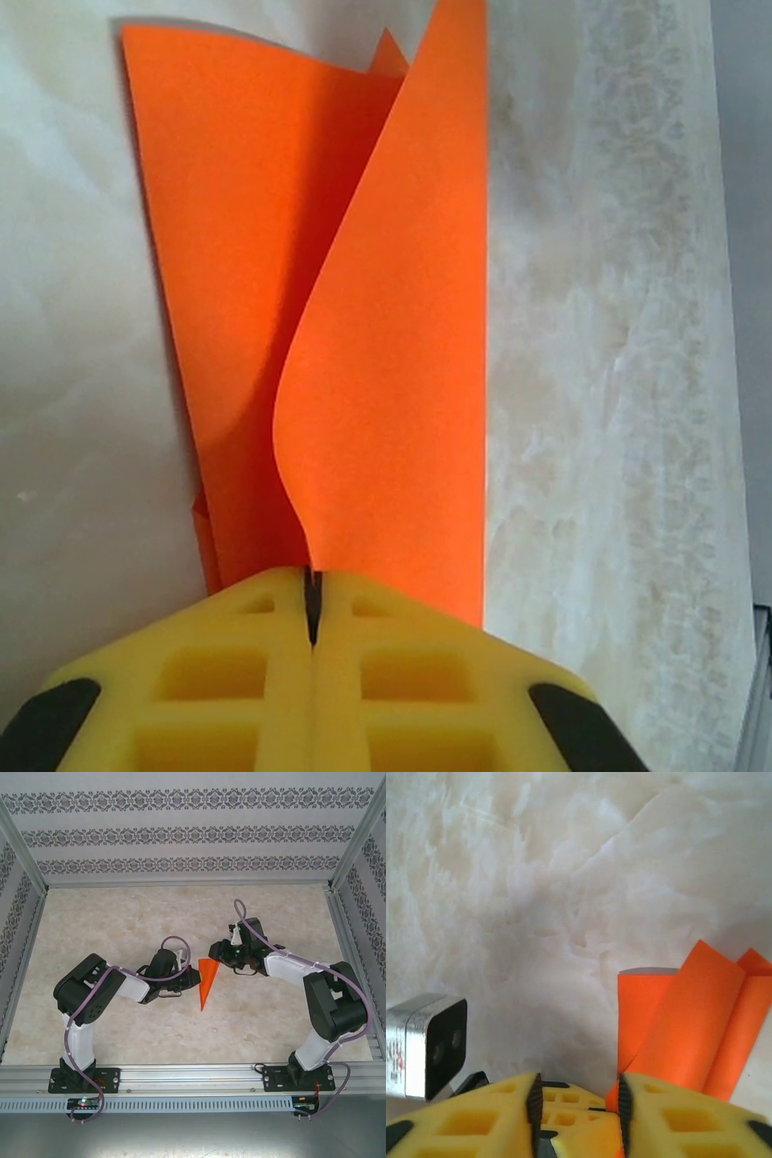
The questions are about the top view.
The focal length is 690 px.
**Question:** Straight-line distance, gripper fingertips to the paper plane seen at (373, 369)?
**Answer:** ~3.5 cm

